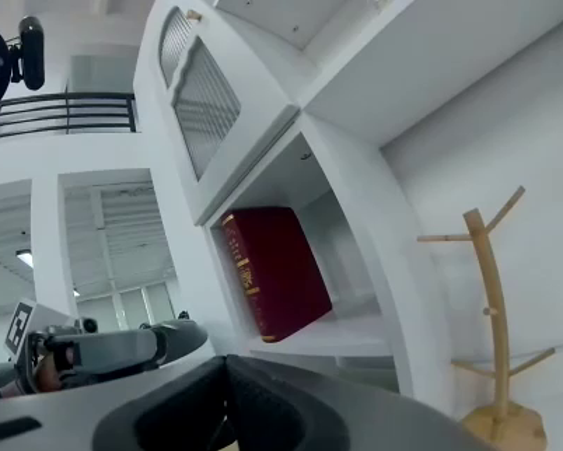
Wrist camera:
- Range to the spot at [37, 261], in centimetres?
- About 74.5 cm
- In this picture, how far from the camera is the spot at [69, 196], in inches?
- About 53.3 in
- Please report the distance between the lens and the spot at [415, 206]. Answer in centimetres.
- About 36.4 cm
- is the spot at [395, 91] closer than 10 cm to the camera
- Nope
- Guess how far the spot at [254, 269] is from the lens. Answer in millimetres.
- About 319 mm
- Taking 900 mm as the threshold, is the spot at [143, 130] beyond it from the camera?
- Yep
